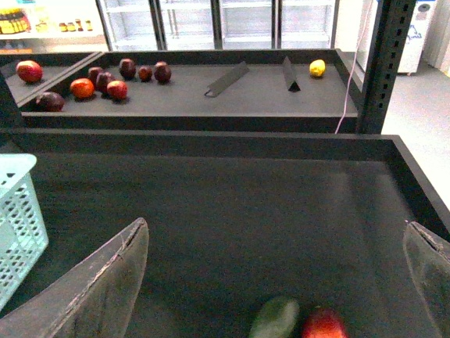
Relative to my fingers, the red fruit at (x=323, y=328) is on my right.
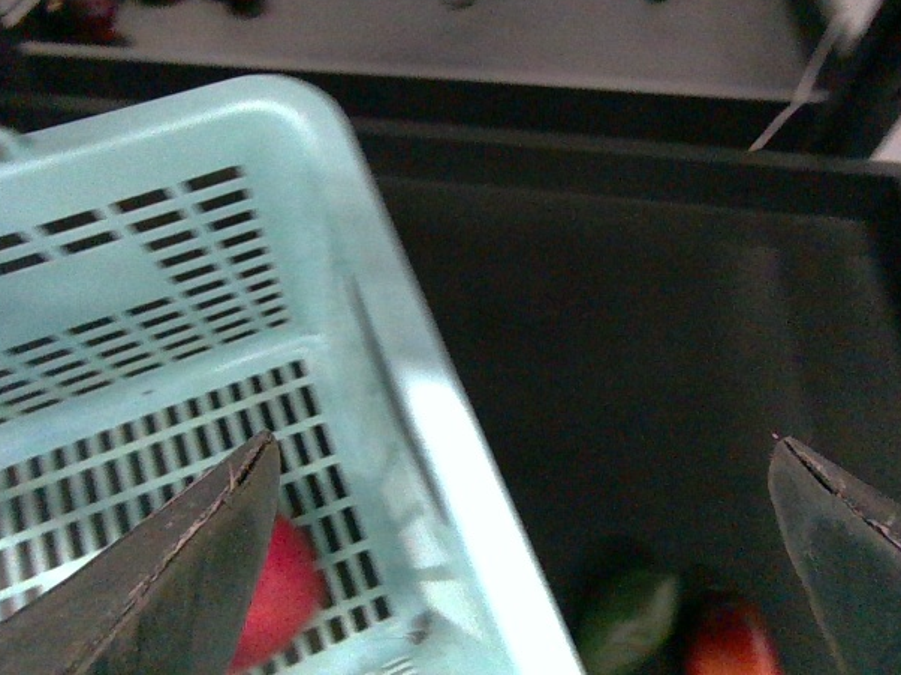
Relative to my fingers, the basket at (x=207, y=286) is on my left.
